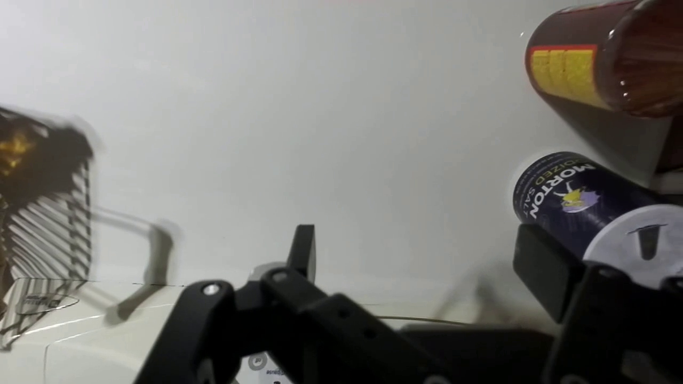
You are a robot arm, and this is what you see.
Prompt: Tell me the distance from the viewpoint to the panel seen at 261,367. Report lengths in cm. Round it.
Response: 38cm

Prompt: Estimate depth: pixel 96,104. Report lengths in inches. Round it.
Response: 15in

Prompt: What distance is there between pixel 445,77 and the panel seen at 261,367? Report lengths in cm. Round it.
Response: 33cm

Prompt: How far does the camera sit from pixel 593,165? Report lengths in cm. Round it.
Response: 33cm

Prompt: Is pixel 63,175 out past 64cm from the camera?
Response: No

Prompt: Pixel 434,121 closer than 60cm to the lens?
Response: Yes

